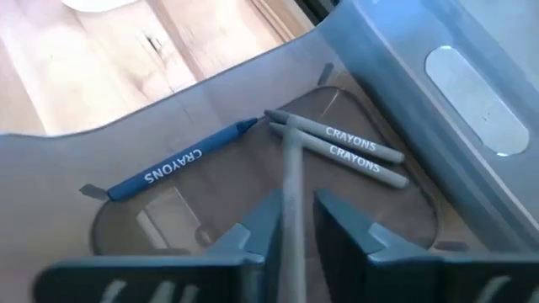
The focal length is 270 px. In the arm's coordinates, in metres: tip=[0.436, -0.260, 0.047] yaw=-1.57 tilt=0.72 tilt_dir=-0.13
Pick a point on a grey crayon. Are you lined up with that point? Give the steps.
Grey crayon: pixel (293, 185)
Spot straight below the gripper: (285, 212)
Error right in the image ≈ 0.006 m
Error up in the image ≈ 0.016 m
Image right, in the arm's axes = (cos(yaw), sin(yaw)) = (cos(-1.57), sin(-1.57)) = (0.001, -1.000)
Image up, in the arm's axes = (-sin(yaw), cos(yaw)) = (1.000, 0.001)
Move = error right × image right + error up × image up = 0.006 × (0.001, -1.000) + 0.016 × (1.000, 0.001) = (0.016, -0.006) m
New position = tip + move = (0.436, -0.260) + (0.016, -0.006) = (0.452, -0.266) m
Distance to move = √(0.016² + (-0.006)²) = 0.017 m
Lined up (within 0.02 m)? 0.017 < 0.02, so yes
